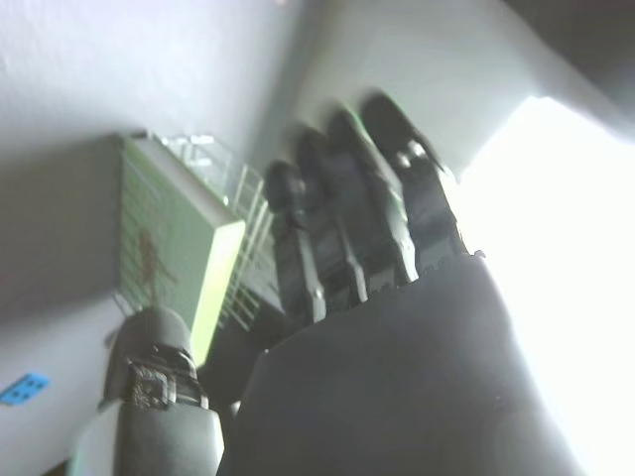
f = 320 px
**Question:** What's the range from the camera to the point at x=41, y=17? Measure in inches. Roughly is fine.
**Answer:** Maybe 8 inches.

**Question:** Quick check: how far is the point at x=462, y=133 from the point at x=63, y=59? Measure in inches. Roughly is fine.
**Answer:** 16 inches or so.

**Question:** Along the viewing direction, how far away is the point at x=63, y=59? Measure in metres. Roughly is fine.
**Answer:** About 0.23 metres.

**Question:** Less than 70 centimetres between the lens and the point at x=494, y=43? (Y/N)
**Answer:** Y.

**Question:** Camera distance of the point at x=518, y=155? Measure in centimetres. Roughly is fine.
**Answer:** Close to 40 centimetres.

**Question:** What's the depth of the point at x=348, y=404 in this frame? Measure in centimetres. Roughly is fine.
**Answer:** I'd say 7 centimetres.

